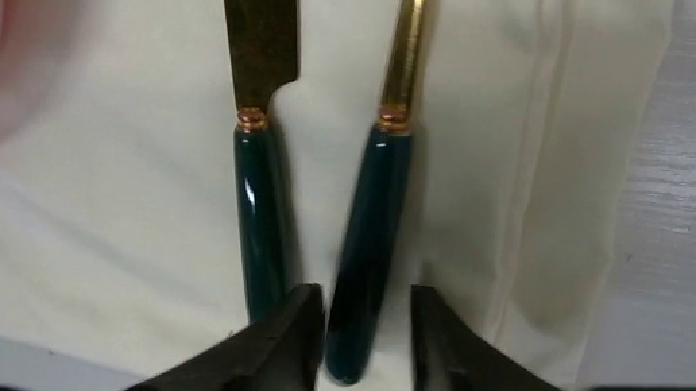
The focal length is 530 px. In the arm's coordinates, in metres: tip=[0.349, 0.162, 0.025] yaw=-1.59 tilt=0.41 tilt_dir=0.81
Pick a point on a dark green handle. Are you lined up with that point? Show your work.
Dark green handle: at (381, 189)
Going straight down, the gripper lands at: (364, 297)
Gap right in the picture ≈ 0.005 m
Gap up in the picture ≈ 0.037 m
Picture right, in the arm's axes = (cos(yaw), sin(yaw)) = (cos(-1.59), sin(-1.59)) = (-0.019, -1.000)
Picture up, in the arm's axes = (-sin(yaw), cos(yaw)) = (1.000, -0.019)
Move = gap right × picture right + gap up × picture up = 0.005 × (-0.019, -1.000) + 0.037 × (1.000, -0.019) = (0.037, -0.006) m
New position = tip + move = (0.349, 0.162) + (0.037, -0.006) = (0.386, 0.156) m
Length of the move = √(0.037² + (-0.006)²) = 0.037 m
Lined up (within 0.02 m)? 0.037 ≥ 0.02, so no
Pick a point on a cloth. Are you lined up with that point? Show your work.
Cloth: at (91, 239)
Going straight down, the gripper lands at: (364, 297)
Gap right in the picture ≈ -0.100 m
Gap up in the picture ≈ -0.003 m
Picture right, in the arm's axes = (cos(yaw), sin(yaw)) = (cos(-1.59), sin(-1.59)) = (-0.019, -1.000)
Picture up, in the arm's axes = (-sin(yaw), cos(yaw)) = (1.000, -0.019)
Move = gap right × picture right + gap up × picture up = -0.100 × (-0.019, -1.000) + (-0.003) × (1.000, -0.019) = (-0.001, 0.100) m
New position = tip + move = (0.349, 0.162) + (-0.001, 0.100) = (0.348, 0.262) m
Length of the move = √((-0.001)² + 0.100²) = 0.100 m
Lined up (within 0.02 m)? 0.100 ≥ 0.02, so no
